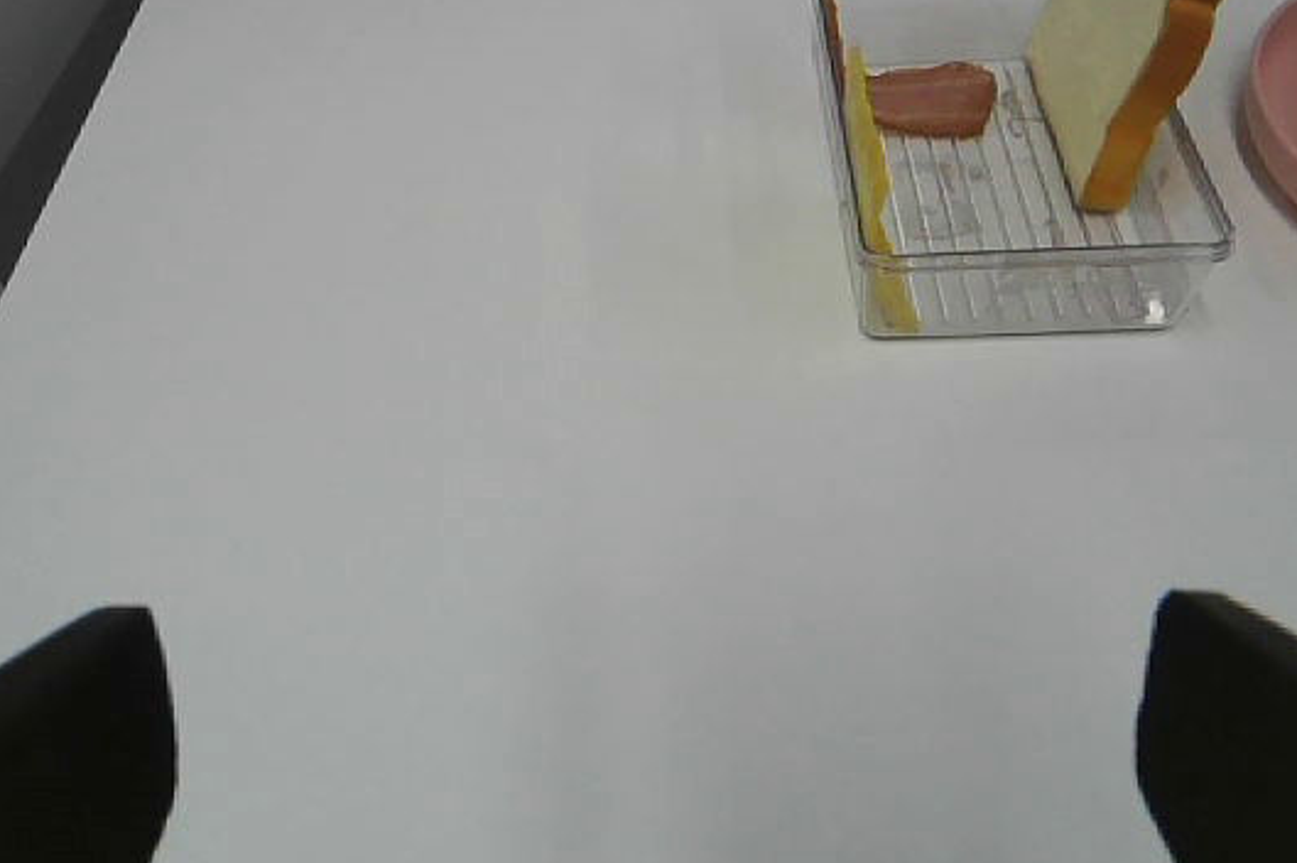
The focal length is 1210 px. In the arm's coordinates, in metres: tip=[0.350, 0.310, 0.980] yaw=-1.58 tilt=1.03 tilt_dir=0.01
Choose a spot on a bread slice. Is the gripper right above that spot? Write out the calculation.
Bread slice: at (1119, 38)
Where the gripper would land: below the image
Error right in the image ≈ 0.180 m
Error up in the image ≈ 0.347 m
Image right, in the arm's axes = (cos(yaw), sin(yaw)) = (cos(-1.58), sin(-1.58)) = (-0.009, -1.000)
Image up, in the arm's axes = (-sin(yaw), cos(yaw)) = (1.000, -0.009)
Move = error right × image right + error up × image up = 0.180 × (-0.009, -1.000) + 0.347 × (1.000, -0.009) = (0.345, -0.183) m
Target = tip + move = (0.350, 0.310) + (0.345, -0.183) = (0.695, 0.127) m
Length of the move = √(0.345² + (-0.183)²) = 0.391 m
Lined up (within 0.02 m)? 0.391 ≥ 0.02, so no
